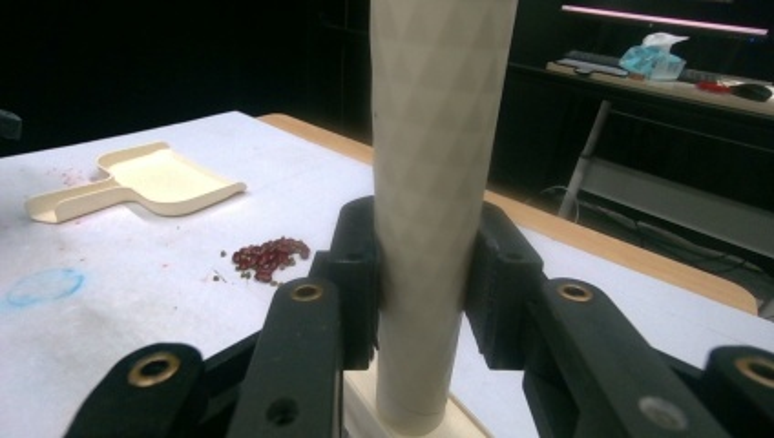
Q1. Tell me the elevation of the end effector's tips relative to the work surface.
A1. Approx. 175 millimeters.

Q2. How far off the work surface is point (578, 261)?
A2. Approx. 0 millimeters.

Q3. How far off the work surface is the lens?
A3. Approx. 239 millimeters.

